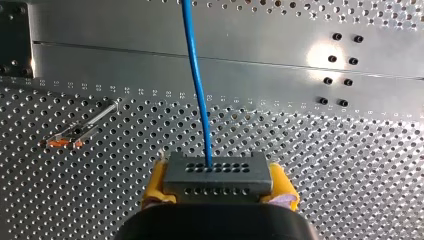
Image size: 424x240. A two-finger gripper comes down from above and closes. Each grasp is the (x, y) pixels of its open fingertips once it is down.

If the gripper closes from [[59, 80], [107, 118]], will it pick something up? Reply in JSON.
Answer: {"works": false, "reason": "misses"}

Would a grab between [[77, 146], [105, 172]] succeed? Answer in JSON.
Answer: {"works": false, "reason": "finger_hits_object"}

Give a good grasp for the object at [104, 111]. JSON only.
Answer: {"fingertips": [[46, 130], [102, 137]]}

